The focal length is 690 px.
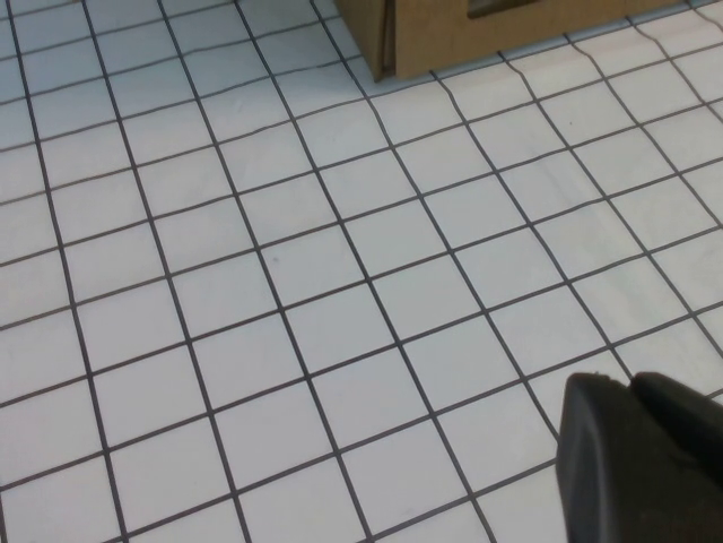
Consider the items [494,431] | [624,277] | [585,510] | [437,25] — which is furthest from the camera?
[437,25]

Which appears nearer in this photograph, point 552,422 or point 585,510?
point 585,510

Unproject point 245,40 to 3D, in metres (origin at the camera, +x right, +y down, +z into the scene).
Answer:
(-0.077, -0.155, 0.451)

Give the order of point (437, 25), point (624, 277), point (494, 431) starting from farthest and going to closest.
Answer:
point (437, 25) > point (624, 277) > point (494, 431)

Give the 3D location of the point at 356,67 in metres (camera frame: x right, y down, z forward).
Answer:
(-0.005, -0.133, 0.436)

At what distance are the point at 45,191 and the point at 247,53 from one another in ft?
0.498

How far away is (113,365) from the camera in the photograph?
337mm

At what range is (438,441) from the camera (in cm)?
31.4

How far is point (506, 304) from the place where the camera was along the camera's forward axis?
34.8cm

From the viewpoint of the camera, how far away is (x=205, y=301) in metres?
0.354

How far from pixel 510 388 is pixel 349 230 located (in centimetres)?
12.0

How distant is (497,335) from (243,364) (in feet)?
0.413

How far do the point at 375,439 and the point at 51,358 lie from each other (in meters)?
0.164

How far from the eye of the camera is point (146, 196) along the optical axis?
0.390m

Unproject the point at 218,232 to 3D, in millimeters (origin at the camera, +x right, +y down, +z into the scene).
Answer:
(-79, -25, 375)

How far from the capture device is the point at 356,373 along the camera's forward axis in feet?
1.088

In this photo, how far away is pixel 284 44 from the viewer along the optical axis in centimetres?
44.8

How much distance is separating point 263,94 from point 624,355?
0.258 m

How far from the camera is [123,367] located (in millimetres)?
336

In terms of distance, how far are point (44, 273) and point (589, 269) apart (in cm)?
28.5

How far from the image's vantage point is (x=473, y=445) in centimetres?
31.3

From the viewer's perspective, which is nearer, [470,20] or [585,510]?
[585,510]
